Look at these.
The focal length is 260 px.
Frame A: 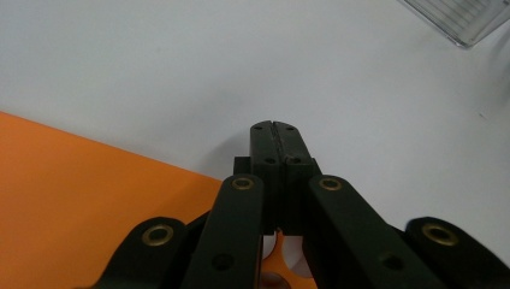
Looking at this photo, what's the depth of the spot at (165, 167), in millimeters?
104 mm
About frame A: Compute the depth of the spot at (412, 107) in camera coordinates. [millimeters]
146 mm
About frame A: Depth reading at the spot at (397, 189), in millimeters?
124 mm
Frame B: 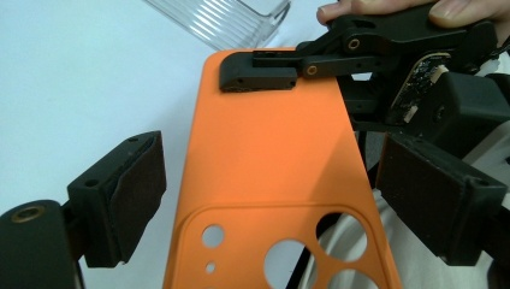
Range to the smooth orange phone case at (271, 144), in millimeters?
111 mm
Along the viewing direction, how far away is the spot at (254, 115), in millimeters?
122 mm
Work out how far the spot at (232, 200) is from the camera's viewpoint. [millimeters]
95 mm
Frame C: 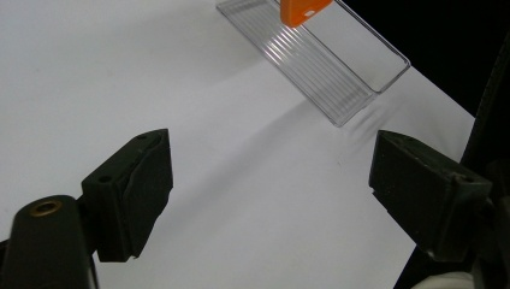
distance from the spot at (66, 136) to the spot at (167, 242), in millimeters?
134 mm
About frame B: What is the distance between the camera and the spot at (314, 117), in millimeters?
121 mm
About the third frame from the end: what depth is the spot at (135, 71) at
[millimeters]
123 mm
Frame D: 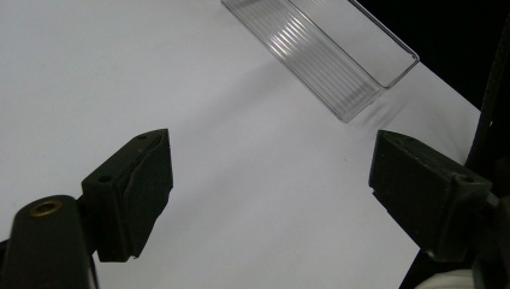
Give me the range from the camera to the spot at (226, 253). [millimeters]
225 mm
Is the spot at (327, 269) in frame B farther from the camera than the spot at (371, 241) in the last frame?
no
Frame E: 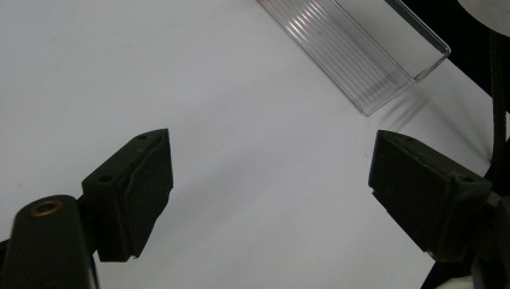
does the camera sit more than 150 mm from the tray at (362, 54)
yes
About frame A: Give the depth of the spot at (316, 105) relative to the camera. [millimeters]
134 mm
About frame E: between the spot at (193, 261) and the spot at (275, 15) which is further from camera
the spot at (275, 15)
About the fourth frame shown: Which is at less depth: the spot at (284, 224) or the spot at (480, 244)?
the spot at (480, 244)
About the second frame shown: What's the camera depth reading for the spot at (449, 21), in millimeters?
116 mm
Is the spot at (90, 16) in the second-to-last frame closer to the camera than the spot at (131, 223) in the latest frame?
no
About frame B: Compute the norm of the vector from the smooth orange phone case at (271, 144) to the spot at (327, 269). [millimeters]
51 mm
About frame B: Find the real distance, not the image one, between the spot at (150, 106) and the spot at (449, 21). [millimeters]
234 mm
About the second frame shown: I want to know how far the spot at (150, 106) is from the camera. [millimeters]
253 mm
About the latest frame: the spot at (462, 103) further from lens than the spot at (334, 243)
yes
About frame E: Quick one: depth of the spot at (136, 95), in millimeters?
243 mm
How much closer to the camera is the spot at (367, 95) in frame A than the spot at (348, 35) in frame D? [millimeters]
281 mm
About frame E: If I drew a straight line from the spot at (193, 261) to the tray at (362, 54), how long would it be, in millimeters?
336 mm
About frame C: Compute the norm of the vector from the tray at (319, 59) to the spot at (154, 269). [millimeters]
341 mm
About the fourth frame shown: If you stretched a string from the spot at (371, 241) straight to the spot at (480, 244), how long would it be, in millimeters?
225 mm
